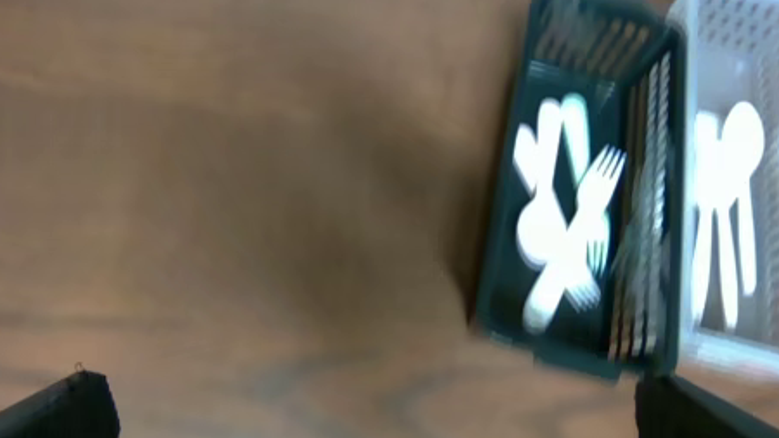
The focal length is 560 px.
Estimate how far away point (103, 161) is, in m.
0.455
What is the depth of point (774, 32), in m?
0.500
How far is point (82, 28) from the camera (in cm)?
50.2
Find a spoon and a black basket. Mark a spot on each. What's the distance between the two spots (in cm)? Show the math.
Spoon: pixel (743, 134), depth ≈ 49.0 cm
Black basket: pixel (601, 45), depth ≈ 48.1 cm
Offset in the image plane ≈ 14.9 cm
Depth offset = 49.0 - 48.1 = 0.9 cm
Straight-line distance = √(offset in the image plane² + depth offset²) = √(14.9² + 0.9²) = 14.9 cm
